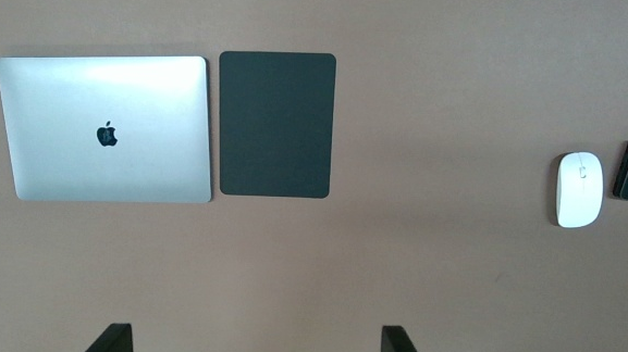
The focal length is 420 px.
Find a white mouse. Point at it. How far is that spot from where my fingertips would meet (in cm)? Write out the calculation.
Where the fingertips would meet: pixel (256, 347), depth: about 16.4 cm
White mouse: pixel (580, 178), depth: about 58.7 cm
Ahead = object depth - fingertip depth = 58.7 - 16.4 = 42.3 cm
Right of the fingertips: about 42.8 cm
Down from the fingertips: about -7.6 cm
Distance = sqrt(ahead^2 + right^2 + down^2) = sqrt(42.3^2 + 42.8^2 + (-7.6)^2) = 60.7 cm
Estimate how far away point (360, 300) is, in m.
0.672
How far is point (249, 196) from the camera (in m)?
0.637
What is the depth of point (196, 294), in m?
0.681
